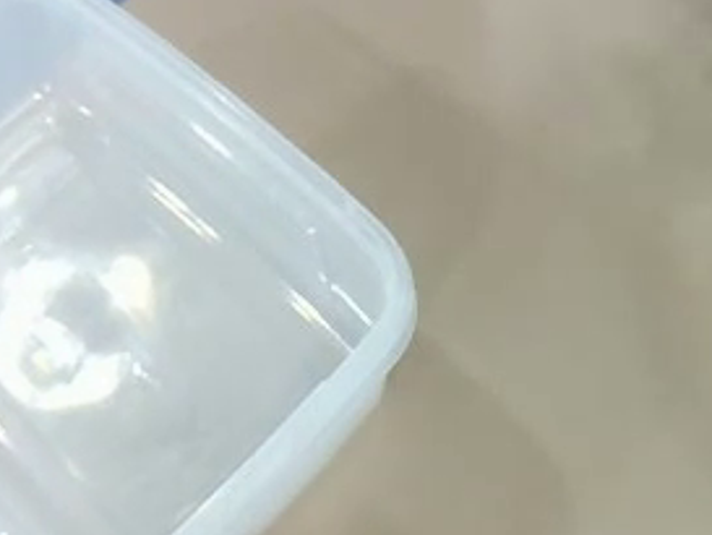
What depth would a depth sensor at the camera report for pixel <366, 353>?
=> 36.0 cm
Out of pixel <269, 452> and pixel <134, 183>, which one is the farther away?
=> pixel <134, 183>
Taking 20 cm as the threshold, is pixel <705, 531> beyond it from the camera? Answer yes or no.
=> yes
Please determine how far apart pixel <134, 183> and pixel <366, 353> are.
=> 23.3 cm
